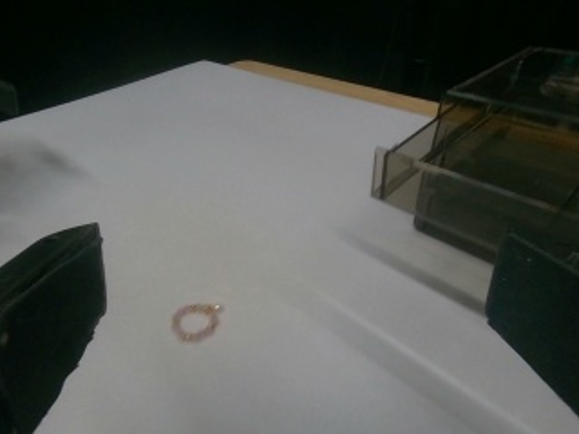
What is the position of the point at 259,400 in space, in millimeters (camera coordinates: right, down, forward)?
(-15, 91, 194)

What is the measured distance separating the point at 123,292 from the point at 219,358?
8.6 cm

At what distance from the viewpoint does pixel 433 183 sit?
188mm

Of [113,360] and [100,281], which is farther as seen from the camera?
[113,360]

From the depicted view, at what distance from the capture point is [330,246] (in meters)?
0.29

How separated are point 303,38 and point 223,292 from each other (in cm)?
158.1

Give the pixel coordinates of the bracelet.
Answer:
(196, 320)

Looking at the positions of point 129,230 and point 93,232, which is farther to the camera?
point 129,230

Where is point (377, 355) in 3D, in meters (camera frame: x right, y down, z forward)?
(0.046, 0.074, 0.216)

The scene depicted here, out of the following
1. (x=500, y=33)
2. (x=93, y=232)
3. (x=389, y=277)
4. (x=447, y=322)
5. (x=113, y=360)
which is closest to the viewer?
(x=93, y=232)

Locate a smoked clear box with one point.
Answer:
[523,154]

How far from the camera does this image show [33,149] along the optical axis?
0.42 meters

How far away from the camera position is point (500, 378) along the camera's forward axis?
0.677ft

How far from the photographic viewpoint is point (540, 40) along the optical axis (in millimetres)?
1747

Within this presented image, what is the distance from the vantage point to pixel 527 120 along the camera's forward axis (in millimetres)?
224

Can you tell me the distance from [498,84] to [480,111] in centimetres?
7.3

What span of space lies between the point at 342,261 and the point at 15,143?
0.41 meters

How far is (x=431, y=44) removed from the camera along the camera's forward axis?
1.61 metres

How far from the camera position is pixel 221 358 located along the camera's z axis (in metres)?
0.21
